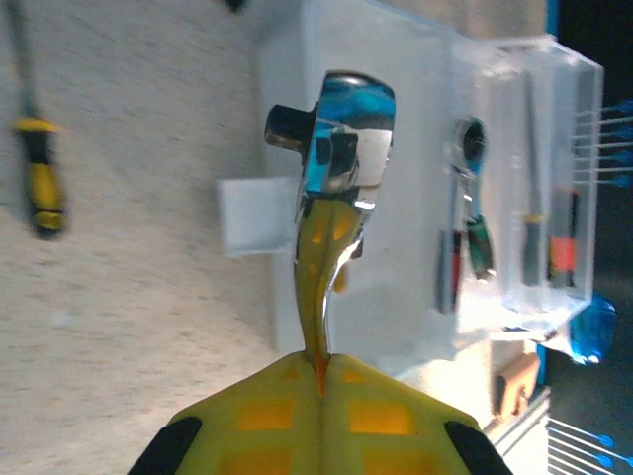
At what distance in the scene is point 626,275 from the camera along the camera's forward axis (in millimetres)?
587

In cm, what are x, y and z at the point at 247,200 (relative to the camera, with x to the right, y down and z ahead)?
(-4.3, -2.3, 24.0)

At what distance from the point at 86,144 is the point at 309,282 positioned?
0.19 m

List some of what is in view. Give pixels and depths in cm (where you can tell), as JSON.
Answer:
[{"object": "clear case", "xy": [396, 246]}, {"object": "ratchet wrench", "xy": [341, 130], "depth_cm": 8.4}]

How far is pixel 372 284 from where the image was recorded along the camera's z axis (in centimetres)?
36.6

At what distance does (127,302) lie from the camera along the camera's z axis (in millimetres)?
232

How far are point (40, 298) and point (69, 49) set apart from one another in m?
0.13

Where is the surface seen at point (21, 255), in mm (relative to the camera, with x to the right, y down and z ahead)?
(-153, 10, 198)

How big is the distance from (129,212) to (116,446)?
144 millimetres

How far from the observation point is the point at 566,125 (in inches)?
13.21

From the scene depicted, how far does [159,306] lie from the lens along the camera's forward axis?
0.24 metres

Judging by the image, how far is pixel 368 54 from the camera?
1.081 ft

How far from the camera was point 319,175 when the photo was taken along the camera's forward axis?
0.08m

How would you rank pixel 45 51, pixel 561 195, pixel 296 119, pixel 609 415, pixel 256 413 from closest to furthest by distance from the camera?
pixel 256 413
pixel 296 119
pixel 45 51
pixel 561 195
pixel 609 415

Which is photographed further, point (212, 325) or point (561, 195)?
point (561, 195)

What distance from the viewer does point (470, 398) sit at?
0.51 meters

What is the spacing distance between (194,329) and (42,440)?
0.10 m

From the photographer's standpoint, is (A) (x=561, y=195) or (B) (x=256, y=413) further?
(A) (x=561, y=195)
